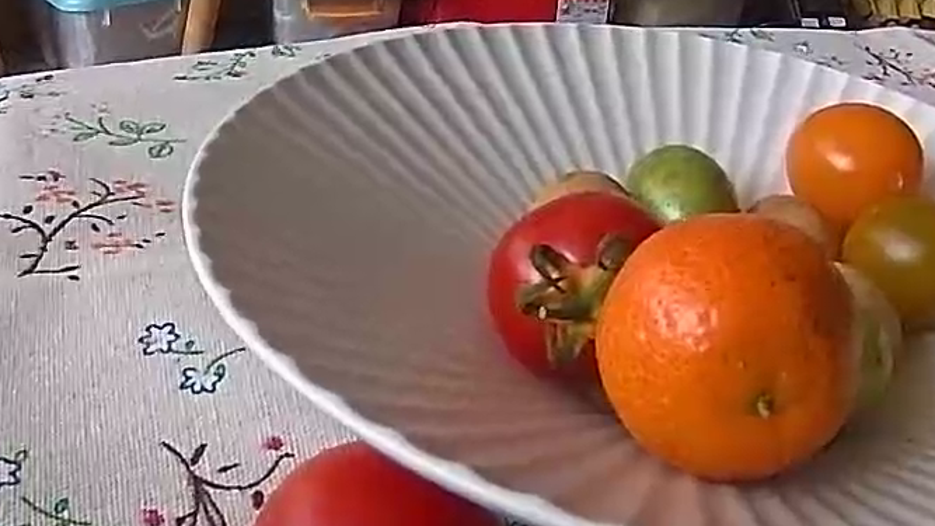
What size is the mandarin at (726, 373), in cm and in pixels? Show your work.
Physical size ~ 4.0 cm
Edges: (726, 215), (726, 481)
Apparent size = 481 - 215 = 266 px
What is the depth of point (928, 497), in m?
0.150
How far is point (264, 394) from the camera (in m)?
0.206
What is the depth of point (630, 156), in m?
0.259
